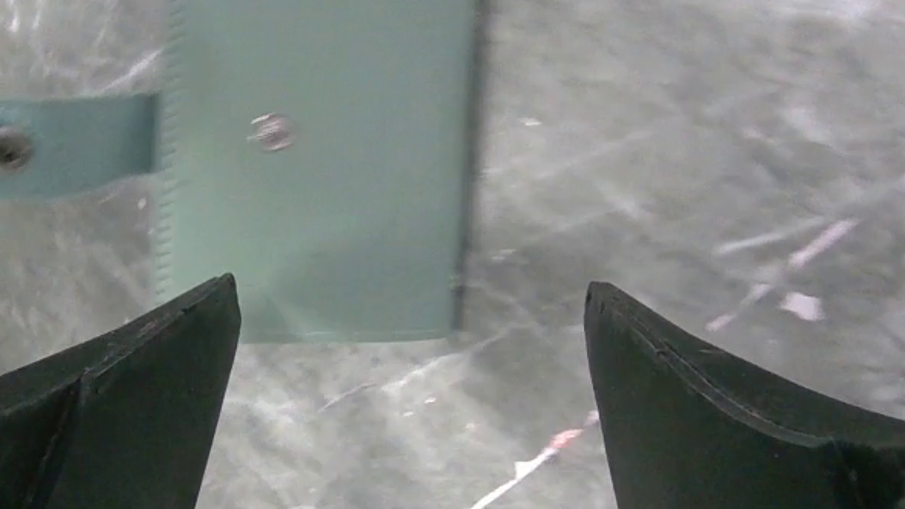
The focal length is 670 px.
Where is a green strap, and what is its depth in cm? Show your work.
Position in the image: (90, 135)
Edges: (60, 100), (60, 196)
Apparent size = 196 - 100 = 96 px
Physical size ≈ 2.0 cm
Depth = focal length * physical size / apparent size = 670 * 2.0 / 96 = 14.0 cm
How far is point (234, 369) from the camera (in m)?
0.224
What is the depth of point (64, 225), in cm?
25.2
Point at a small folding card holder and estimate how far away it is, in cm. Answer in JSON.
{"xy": [301, 139], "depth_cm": 16.1}
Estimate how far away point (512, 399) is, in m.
0.186
